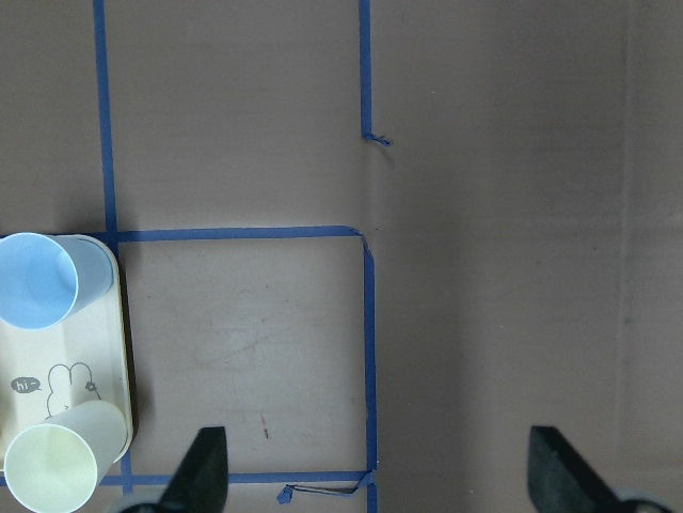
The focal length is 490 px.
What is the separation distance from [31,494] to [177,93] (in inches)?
14.44

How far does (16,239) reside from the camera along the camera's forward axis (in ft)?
1.283

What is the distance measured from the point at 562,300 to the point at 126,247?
416 millimetres

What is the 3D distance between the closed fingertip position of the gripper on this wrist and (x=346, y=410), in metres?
0.333

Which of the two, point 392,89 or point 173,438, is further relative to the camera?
point 173,438

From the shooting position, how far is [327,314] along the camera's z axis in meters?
0.471

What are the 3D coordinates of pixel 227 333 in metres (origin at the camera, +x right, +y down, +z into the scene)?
(-0.111, 0.072, 0.474)

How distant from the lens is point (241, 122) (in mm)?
455

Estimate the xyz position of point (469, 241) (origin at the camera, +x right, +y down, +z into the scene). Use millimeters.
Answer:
(117, -17, 464)

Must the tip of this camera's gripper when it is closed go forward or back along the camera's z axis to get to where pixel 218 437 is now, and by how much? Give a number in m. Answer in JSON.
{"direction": "back", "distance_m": 0.024}

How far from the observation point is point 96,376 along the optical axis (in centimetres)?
47.7

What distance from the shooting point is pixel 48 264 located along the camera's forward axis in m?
0.453

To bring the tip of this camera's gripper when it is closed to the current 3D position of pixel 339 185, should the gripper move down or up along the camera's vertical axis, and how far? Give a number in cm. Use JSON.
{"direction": "up", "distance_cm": 12.5}

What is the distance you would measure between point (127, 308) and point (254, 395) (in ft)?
0.484

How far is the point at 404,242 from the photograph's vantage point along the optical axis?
464 millimetres

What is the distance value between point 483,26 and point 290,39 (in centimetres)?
17.5

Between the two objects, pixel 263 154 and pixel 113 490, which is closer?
pixel 263 154

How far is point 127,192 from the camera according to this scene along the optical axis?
46.2cm

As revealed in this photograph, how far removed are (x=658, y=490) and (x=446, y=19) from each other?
0.497m

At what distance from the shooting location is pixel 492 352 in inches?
18.66

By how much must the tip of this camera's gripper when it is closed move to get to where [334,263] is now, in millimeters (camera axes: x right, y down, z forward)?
(-22, -53, 306)

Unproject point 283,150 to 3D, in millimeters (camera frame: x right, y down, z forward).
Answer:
(-56, -100, 457)

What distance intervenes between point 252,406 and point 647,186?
427 millimetres

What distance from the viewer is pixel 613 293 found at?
0.469 m
